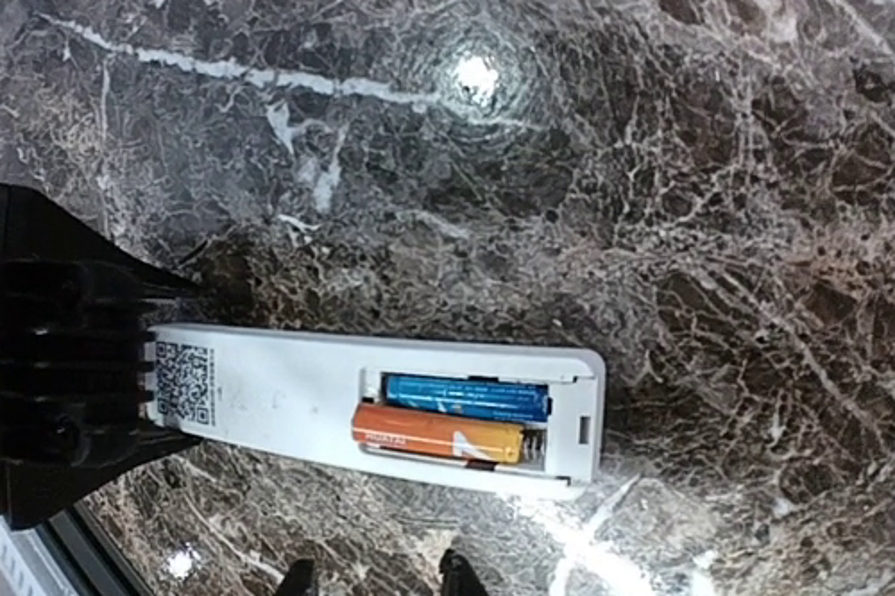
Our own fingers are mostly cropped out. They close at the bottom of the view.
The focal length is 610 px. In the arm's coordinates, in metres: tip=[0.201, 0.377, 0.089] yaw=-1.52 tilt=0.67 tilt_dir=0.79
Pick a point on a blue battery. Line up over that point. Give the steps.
Blue battery: pixel (484, 400)
Where the gripper would land: (486, 488)
Gap right in the image ≈ -0.001 m
Gap up in the image ≈ 0.022 m
Image right, in the arm's axes = (cos(yaw), sin(yaw)) = (cos(-1.52), sin(-1.52)) = (0.051, -0.999)
Image up, in the arm's axes = (-sin(yaw), cos(yaw)) = (0.999, 0.051)
Move = gap right · image right + gap up · image up = -0.001 · (0.051, -0.999) + 0.022 · (0.999, 0.051) = (0.022, 0.002) m
New position = tip + move = (0.201, 0.377) + (0.022, 0.002) = (0.223, 0.379) m
Length of the move = √(0.022² + 0.002²) = 0.022 m
Lined up before moving (within 0.02 m)? 0.022 ≥ 0.02, so no
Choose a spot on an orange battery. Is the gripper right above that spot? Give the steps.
Orange battery: pixel (383, 426)
Where the gripper would land: (486, 488)
Gap right in the image ≈ -0.026 m
Gap up in the image ≈ 0.014 m
Image right, in the arm's axes = (cos(yaw), sin(yaw)) = (cos(-1.52), sin(-1.52)) = (0.051, -0.999)
Image up, in the arm's axes = (-sin(yaw), cos(yaw)) = (0.999, 0.051)
Move = gap right · image right + gap up · image up = -0.026 · (0.051, -0.999) + 0.014 · (0.999, 0.051) = (0.013, 0.027) m
New position = tip + move = (0.201, 0.377) + (0.013, 0.027) = (0.214, 0.404) m
Length of the move = √(0.013² + 0.027²) = 0.030 m
Lined up (within 0.02 m)? 0.030 ≥ 0.02, so no
